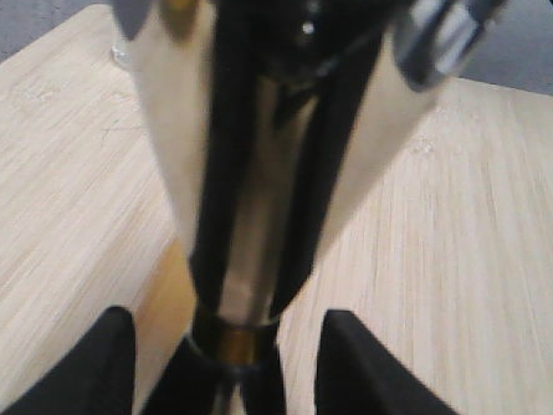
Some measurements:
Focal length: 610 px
What's the distance between the spot at pixel (x=357, y=180) and the spot at pixel (x=338, y=355)? (Unit: cm) Return JSON.
=> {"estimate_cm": 4.7}
Under 30 cm from the camera, the spot at pixel (x=286, y=313)? Return JSON.
=> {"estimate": true}
What's the spatial distance between the spot at pixel (x=152, y=112) and the spot at pixel (x=382, y=27)? (Unit: cm) Return JSON.
=> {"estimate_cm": 4.1}
